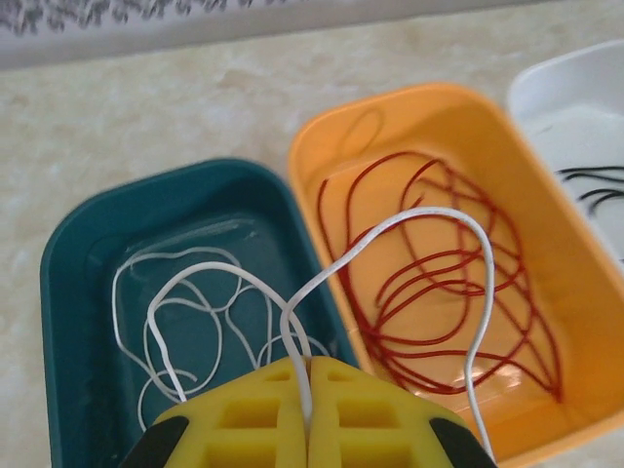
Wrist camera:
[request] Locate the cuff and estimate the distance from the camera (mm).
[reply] No cuff in view, so I can't say.
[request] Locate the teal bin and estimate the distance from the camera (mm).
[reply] (x=68, y=292), 244 mm
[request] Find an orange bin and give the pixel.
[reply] (x=390, y=97)
